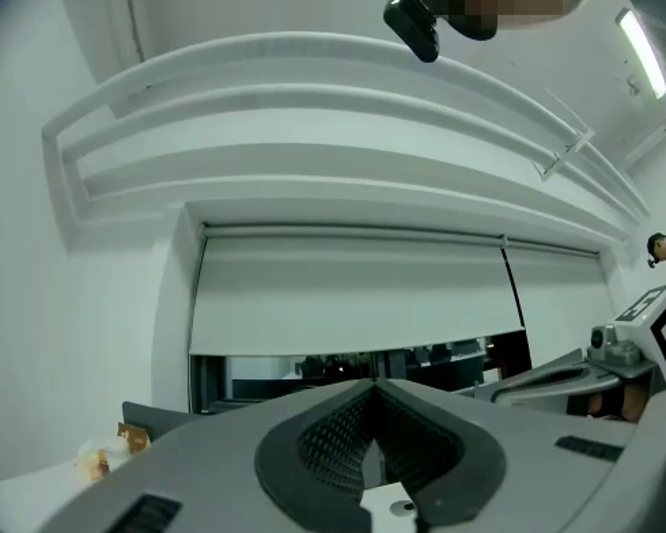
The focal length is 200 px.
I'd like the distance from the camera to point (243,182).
about 35.2 inches

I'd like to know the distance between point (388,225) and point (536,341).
about 45.6 inches

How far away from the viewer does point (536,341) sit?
about 32.1 inches

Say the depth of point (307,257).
about 38.8 inches

